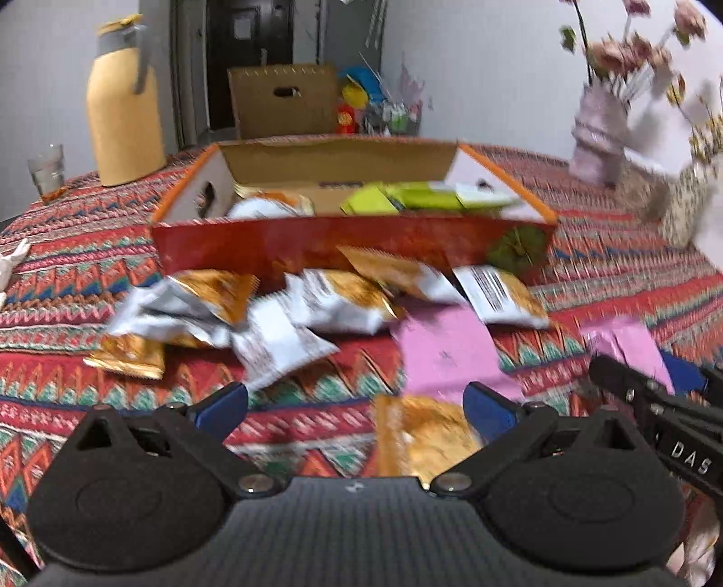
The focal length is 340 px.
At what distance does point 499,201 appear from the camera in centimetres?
21.9

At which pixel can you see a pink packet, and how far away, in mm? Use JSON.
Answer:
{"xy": [447, 352], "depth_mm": 196}

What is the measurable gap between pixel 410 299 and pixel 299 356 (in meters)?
0.090

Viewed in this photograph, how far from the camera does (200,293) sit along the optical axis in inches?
7.29

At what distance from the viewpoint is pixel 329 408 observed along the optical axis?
0.611 feet

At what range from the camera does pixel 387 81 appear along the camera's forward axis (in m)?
2.365

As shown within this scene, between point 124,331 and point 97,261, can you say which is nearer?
point 124,331

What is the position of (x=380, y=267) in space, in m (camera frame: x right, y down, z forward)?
(0.014, -0.020, 0.202)

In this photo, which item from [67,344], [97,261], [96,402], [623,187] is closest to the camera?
[96,402]

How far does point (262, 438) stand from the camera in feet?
0.552

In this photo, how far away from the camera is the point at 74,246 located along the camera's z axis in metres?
0.309

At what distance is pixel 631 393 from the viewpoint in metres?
0.120

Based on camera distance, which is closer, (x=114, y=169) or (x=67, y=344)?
(x=67, y=344)

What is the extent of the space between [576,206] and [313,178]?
1.440 ft

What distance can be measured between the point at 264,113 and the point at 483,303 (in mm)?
1093

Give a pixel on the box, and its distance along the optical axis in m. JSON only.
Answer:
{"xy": [316, 239], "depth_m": 0.226}

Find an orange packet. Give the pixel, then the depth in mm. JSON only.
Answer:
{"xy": [424, 434], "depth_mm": 150}

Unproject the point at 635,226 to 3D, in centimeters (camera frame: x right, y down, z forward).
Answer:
(52.2, -14.0, 46.0)

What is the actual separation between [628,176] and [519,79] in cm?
73.9

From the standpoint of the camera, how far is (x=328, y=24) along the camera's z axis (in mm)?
2169
